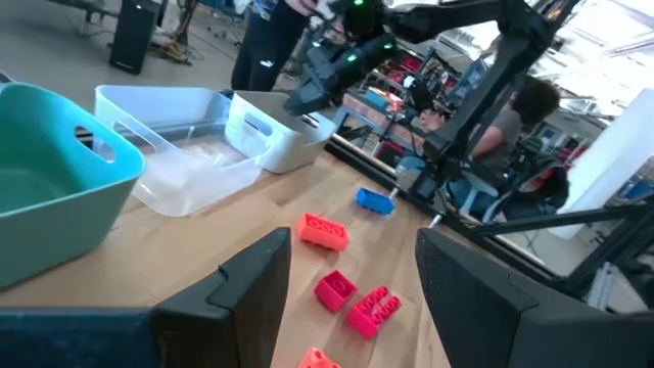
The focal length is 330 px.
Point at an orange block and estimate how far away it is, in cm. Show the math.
Position in the image: (323, 231)
Edges: (299, 225), (349, 239)
Size in the image = √((349 - 299)² + (239 - 225)²) = 52 px
Physical size ≈ 6.7 cm
Depth = focal length × physical size / size in the image = 330 × 6.7 / 52 = 42.5 cm
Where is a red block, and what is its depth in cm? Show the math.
Position in the image: (334, 290)
Edges: (322, 303), (346, 279)
Size in the image = √((346 - 322)² + (303 - 279)²) = 34 px
Physical size ≈ 3.6 cm
Depth = focal length × physical size / size in the image = 330 × 3.6 / 34 = 34.9 cm
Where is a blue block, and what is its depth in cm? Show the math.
Position in the image: (375, 202)
Edges: (357, 195), (393, 209)
Size in the image = √((393 - 357)² + (209 - 195)²) = 39 px
Physical size ≈ 7.3 cm
Depth = focal length × physical size / size in the image = 330 × 7.3 / 39 = 61.8 cm
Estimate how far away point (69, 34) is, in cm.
305.2
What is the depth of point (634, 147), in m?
3.318
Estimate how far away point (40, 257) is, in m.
0.210
